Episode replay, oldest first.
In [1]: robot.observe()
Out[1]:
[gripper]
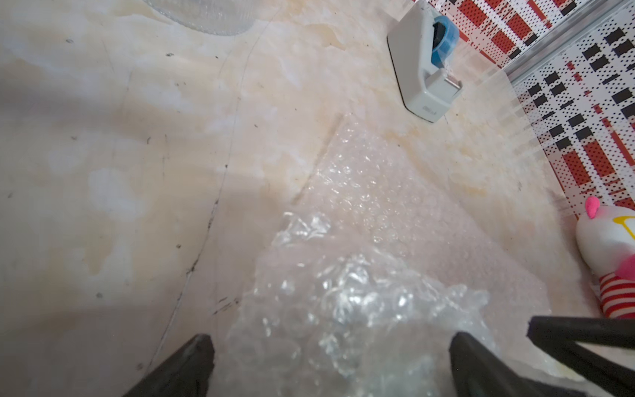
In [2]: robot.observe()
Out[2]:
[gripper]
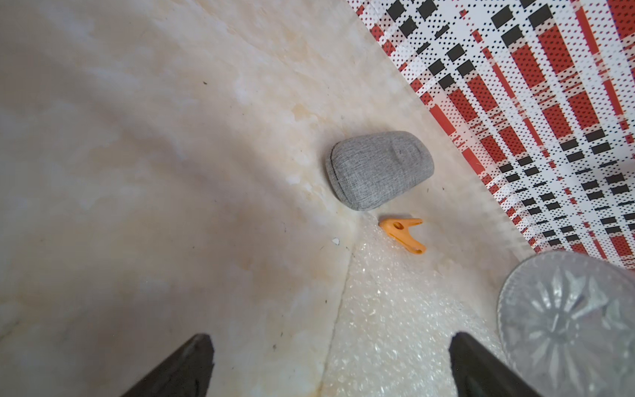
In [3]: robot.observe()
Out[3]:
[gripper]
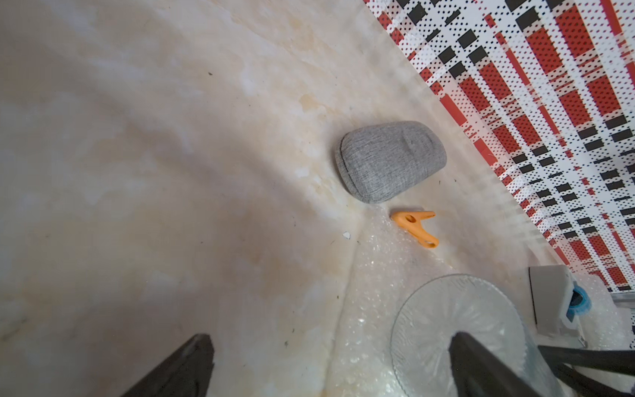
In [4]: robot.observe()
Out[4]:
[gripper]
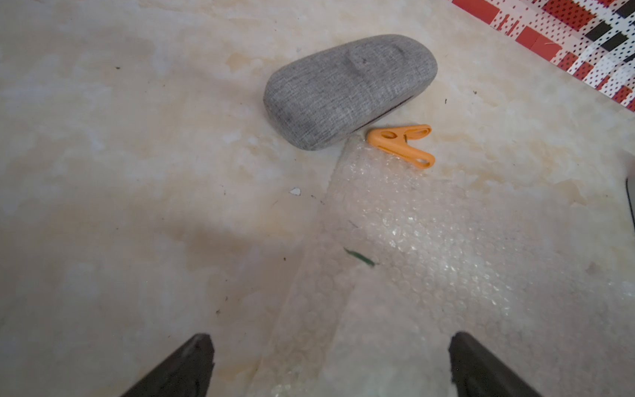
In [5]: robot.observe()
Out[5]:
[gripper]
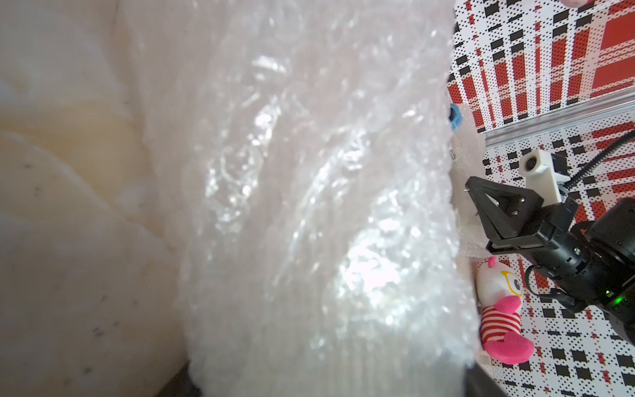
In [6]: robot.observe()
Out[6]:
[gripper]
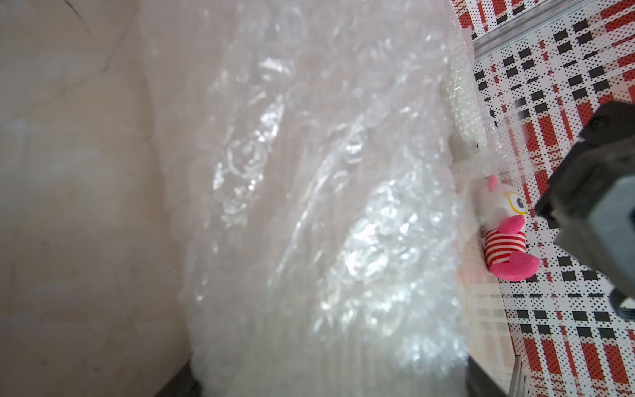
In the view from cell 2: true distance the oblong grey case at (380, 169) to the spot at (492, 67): 14 inches
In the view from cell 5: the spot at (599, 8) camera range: 17 inches
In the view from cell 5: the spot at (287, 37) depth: 2 inches
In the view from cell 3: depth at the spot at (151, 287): 5 inches
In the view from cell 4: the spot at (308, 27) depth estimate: 9 inches
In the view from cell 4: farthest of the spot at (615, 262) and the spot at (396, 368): The spot at (615, 262)
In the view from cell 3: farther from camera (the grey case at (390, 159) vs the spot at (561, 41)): The spot at (561, 41)
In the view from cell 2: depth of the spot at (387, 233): 9 inches
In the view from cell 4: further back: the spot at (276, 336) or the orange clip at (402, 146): The orange clip at (402, 146)
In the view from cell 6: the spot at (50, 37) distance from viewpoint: 3 inches
